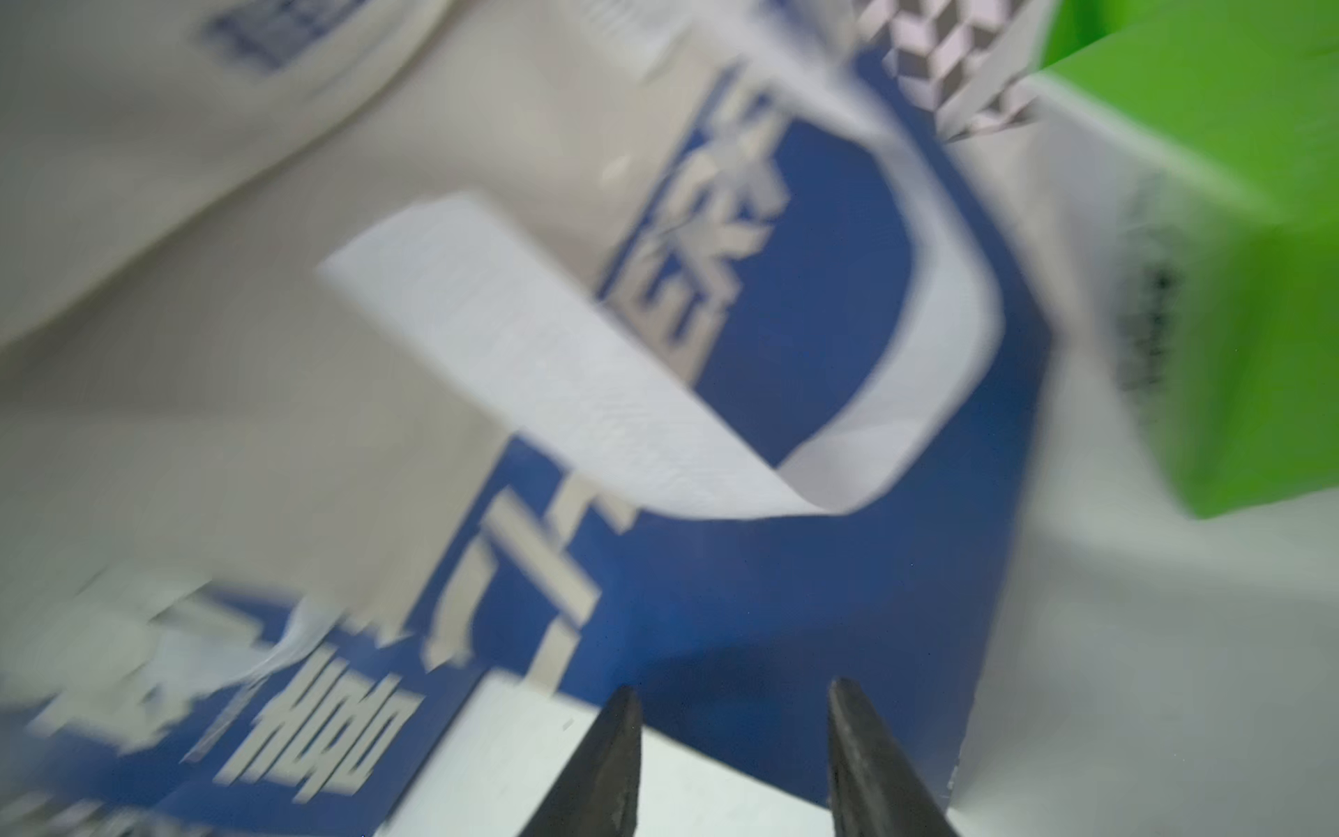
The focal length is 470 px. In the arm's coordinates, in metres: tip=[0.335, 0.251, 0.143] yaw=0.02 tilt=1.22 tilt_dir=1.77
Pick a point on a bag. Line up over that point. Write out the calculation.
Bag: at (239, 434)
Where the gripper would land: (738, 715)
Gap right in the image ~ -0.048 m
Gap up in the image ~ 0.024 m
Image right, in the arm's axes = (cos(yaw), sin(yaw)) = (cos(0.02), sin(0.02)) = (1.000, 0.020)
Image up, in the arm's axes = (-sin(yaw), cos(yaw)) = (-0.020, 1.000)
Move = gap right * image right + gap up * image up = -0.048 * (1.000, 0.020) + 0.024 * (-0.020, 1.000) = (-0.048, 0.023) m
Goal = tip + move = (0.335, 0.251) + (-0.048, 0.023) = (0.287, 0.274) m
Distance to move = sqrt((-0.048)**2 + 0.023**2) = 0.053 m
Lined up already (within 0.02 m)? 0.053 >= 0.02, so no
